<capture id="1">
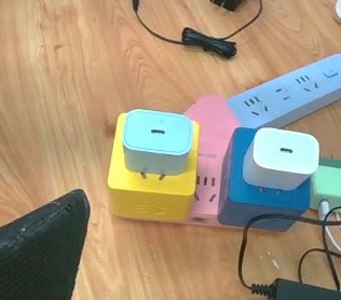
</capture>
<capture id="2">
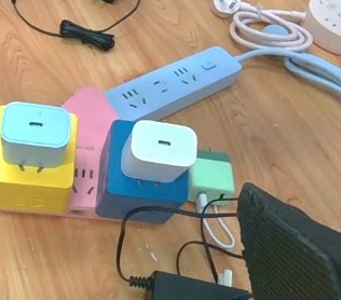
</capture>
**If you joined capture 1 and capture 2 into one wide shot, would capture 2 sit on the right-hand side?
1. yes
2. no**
1

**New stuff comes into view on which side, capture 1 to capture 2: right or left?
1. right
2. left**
1

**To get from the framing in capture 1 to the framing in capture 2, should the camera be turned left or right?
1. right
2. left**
1

